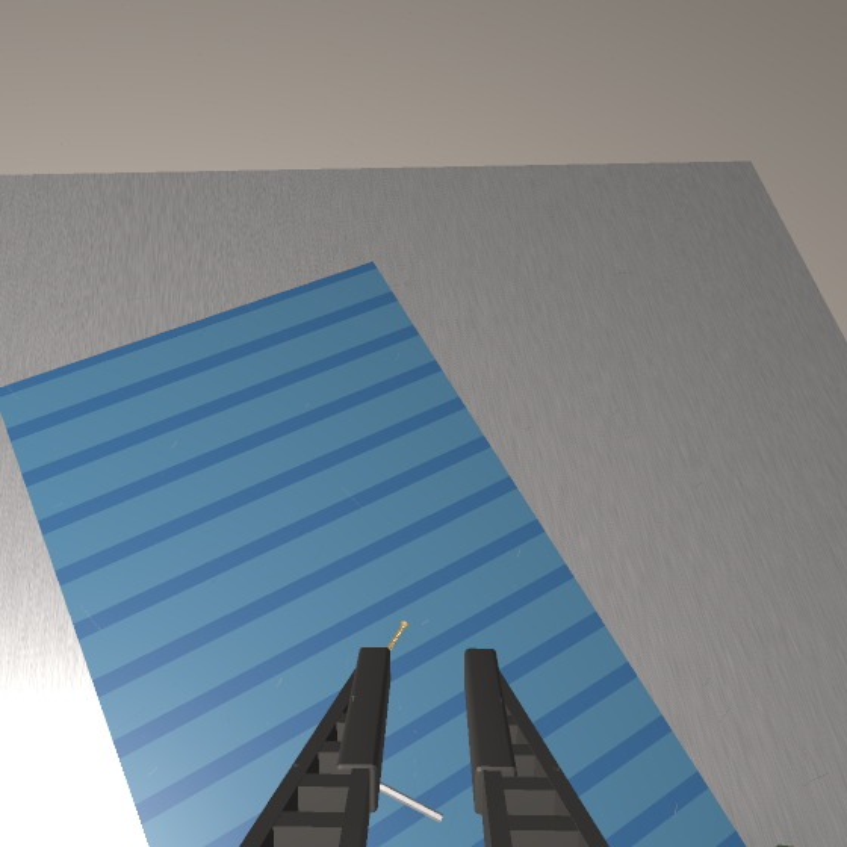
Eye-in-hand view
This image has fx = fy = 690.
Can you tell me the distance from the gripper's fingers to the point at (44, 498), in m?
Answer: The gap is 0.341m.
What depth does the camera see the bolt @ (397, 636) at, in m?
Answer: 0.403m.
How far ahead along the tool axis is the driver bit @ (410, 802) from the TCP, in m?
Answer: 0.168m from the fingertips.
